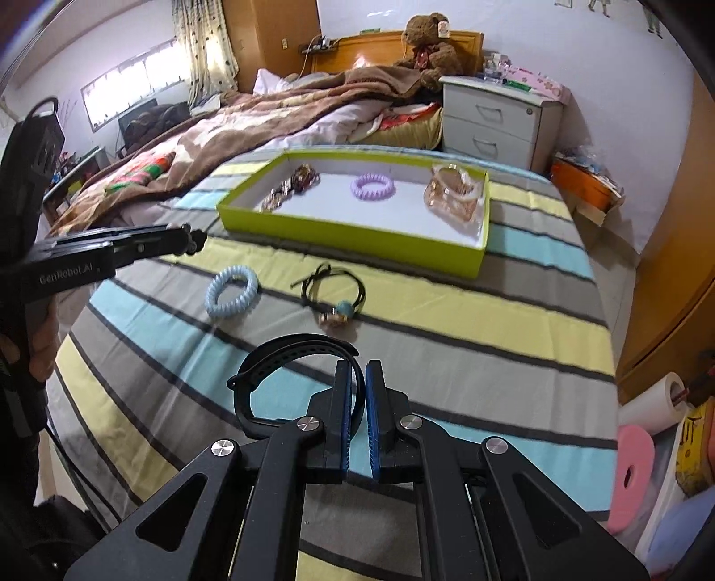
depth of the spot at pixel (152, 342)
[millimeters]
198 millimeters.
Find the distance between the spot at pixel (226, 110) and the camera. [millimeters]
1310 millimeters.
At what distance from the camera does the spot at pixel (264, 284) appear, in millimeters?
227 millimeters.
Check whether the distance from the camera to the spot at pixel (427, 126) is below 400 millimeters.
Nope.
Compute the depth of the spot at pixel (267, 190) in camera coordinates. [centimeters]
33.2 centimeters.
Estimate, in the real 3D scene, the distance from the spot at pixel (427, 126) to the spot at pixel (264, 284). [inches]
39.3 inches.
